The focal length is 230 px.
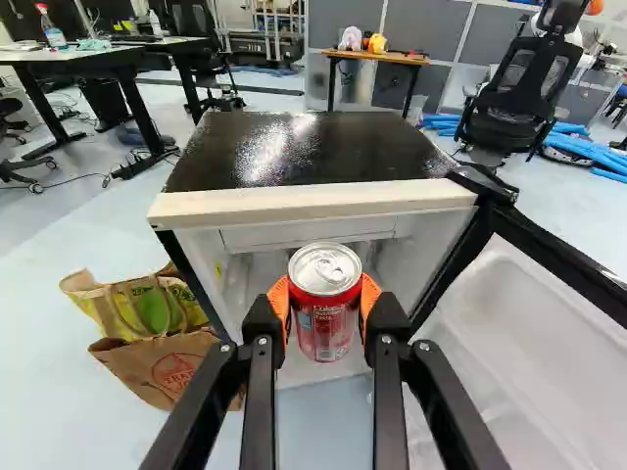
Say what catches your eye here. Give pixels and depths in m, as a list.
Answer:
- fridge (293,146): 0.427 m
- yellow-green bag (138,305): 0.872 m
- brown paper bag (166,370): 0.694 m
- red drink can (327,323): 0.186 m

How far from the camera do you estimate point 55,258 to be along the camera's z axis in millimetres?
1201

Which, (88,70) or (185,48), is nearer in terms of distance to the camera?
(88,70)

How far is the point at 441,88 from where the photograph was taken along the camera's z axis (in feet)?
9.074

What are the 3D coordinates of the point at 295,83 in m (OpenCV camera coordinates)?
(-0.483, -2.840, 4.094)

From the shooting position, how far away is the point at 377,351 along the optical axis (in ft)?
0.395

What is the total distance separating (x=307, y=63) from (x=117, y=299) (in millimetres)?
3213

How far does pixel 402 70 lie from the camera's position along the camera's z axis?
103.91 inches

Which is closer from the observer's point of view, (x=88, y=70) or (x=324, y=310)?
(x=324, y=310)

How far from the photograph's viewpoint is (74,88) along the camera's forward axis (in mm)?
3471

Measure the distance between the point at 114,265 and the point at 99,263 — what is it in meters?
0.084

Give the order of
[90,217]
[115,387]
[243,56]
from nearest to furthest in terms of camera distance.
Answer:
[115,387] → [90,217] → [243,56]

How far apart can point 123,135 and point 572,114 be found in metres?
4.862

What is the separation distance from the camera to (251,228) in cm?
33.9

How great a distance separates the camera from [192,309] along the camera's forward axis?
36.71 inches

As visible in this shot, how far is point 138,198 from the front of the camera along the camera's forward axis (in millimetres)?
1604

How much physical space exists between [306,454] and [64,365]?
951 mm

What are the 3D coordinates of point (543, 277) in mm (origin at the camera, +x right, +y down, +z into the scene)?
(269, 40, 281)
